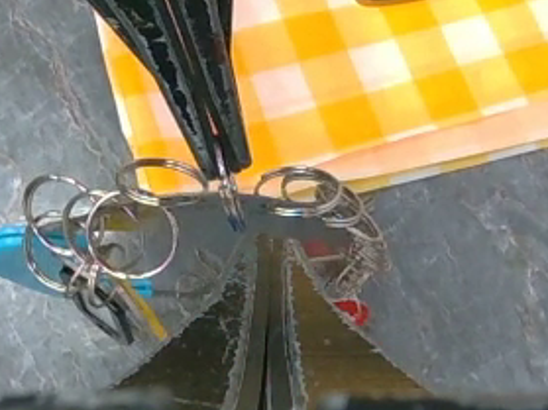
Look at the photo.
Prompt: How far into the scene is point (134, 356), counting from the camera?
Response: 13 inches.

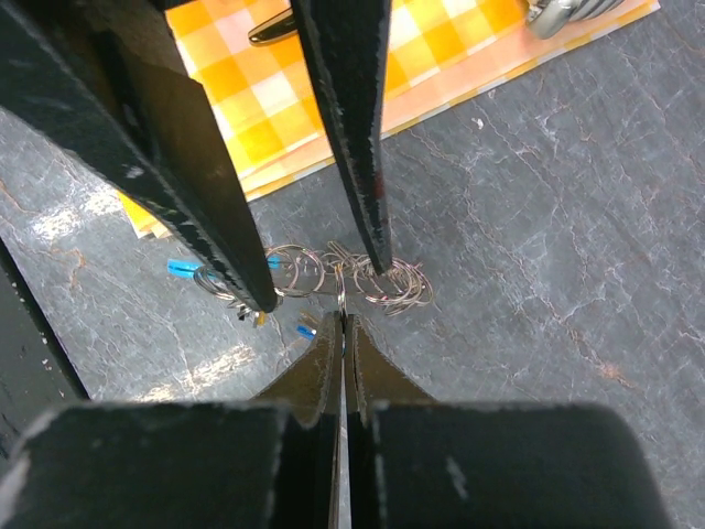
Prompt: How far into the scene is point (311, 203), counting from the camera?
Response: 13 inches.

